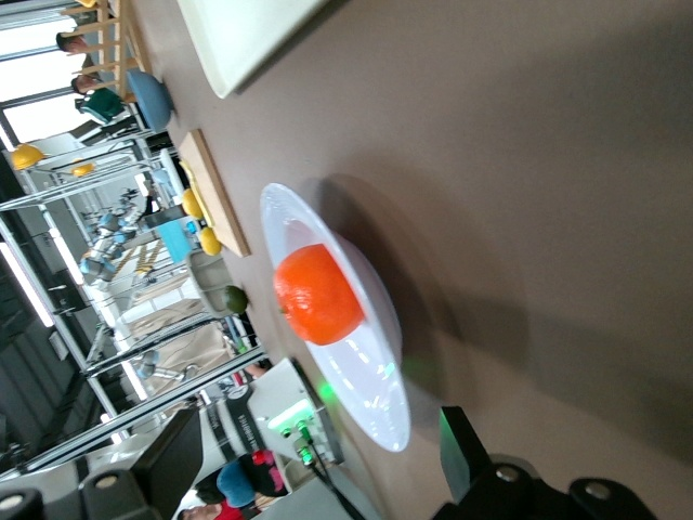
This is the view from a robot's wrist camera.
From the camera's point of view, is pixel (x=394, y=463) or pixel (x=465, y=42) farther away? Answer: Pixel (x=394, y=463).
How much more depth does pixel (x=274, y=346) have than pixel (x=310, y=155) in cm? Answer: 75 centimetres.
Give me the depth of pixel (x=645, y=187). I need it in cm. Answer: 11 centimetres.
